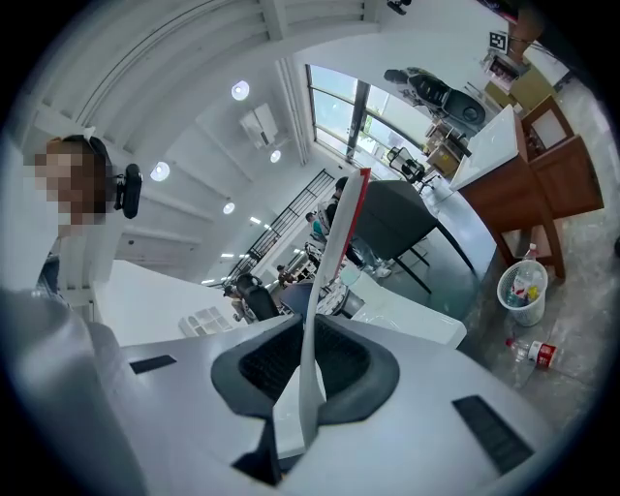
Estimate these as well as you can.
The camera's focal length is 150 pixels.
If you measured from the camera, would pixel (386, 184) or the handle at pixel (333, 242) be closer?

handle at pixel (333, 242)

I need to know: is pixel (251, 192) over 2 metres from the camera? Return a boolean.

True

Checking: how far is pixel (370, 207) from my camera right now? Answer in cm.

72.2

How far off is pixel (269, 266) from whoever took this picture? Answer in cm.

591.5

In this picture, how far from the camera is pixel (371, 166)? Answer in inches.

162.1

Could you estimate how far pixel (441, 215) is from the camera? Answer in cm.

157.4

